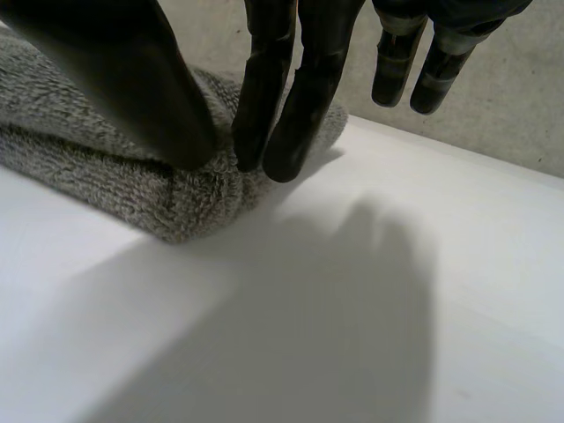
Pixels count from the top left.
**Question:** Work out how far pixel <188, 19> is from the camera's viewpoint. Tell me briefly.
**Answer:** It's roughly 75.4cm from the lens.

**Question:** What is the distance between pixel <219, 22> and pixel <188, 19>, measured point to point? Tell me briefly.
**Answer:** About 8.7cm.

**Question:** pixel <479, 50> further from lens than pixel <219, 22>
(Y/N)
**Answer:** N

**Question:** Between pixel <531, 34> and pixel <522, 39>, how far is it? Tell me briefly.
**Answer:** Close to 1.2cm.

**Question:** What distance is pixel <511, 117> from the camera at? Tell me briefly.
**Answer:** Roughly 52.5cm.

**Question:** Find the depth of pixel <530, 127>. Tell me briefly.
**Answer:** Around 51.7cm.

